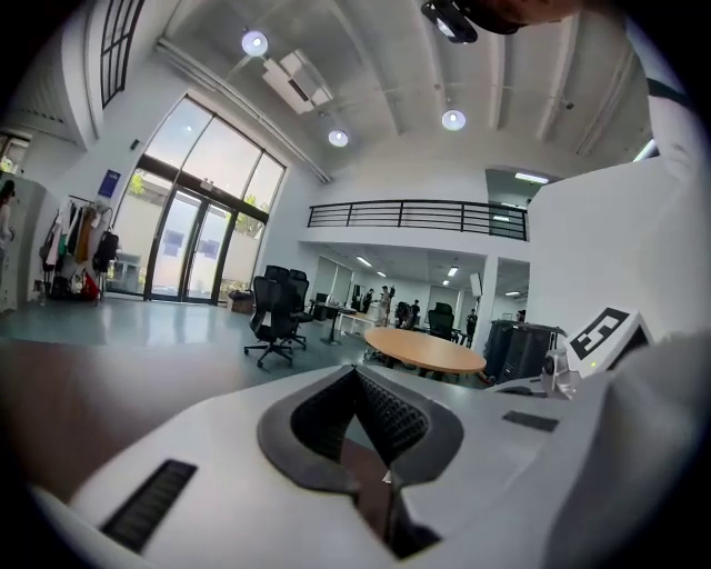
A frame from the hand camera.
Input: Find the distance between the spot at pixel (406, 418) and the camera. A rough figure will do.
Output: 0.07m
